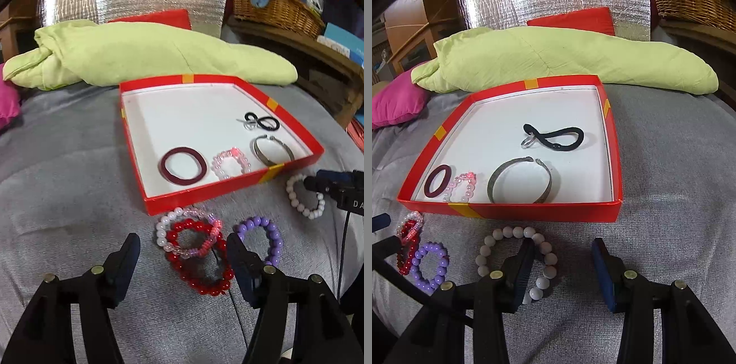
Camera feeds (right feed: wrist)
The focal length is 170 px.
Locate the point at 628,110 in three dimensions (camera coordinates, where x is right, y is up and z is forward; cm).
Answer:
(11.0, 11.0, 22.9)

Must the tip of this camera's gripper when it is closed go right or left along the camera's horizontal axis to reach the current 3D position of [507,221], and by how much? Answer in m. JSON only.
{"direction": "left", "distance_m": 0.048}

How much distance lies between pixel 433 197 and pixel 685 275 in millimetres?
274

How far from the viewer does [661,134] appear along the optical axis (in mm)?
190

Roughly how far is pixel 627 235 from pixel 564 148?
0.340ft

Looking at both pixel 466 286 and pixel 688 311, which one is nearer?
pixel 688 311

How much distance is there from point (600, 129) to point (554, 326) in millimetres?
204

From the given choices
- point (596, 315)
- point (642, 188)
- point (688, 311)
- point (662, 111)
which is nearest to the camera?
point (688, 311)

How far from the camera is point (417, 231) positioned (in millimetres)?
154

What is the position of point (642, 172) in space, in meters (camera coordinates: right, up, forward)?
(0.087, 0.011, 0.155)

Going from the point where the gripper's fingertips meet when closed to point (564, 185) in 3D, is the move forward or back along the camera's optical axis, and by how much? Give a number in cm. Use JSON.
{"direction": "forward", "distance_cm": 2.8}

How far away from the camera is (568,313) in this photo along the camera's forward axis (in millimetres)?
94

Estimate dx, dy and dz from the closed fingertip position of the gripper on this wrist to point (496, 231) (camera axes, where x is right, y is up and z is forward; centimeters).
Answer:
(-5.7, 0.6, 1.4)

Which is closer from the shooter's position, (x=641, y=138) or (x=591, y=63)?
(x=641, y=138)

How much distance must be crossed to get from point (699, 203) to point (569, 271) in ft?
0.457

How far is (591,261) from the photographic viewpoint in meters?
0.113

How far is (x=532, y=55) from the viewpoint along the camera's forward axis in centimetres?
29.8

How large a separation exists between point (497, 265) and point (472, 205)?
0.173 feet

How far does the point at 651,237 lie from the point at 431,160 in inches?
12.09

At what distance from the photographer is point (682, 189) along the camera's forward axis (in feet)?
0.447

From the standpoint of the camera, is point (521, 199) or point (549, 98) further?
point (549, 98)

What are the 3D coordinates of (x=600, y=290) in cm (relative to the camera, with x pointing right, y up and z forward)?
(3.2, -7.5, 10.0)

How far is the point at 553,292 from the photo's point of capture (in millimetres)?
105

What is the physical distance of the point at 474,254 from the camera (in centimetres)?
13.1

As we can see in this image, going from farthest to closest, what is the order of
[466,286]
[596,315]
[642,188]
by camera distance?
[642,188] → [596,315] → [466,286]

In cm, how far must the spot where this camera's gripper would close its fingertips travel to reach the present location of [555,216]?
2.3

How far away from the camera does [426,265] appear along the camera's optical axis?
130mm
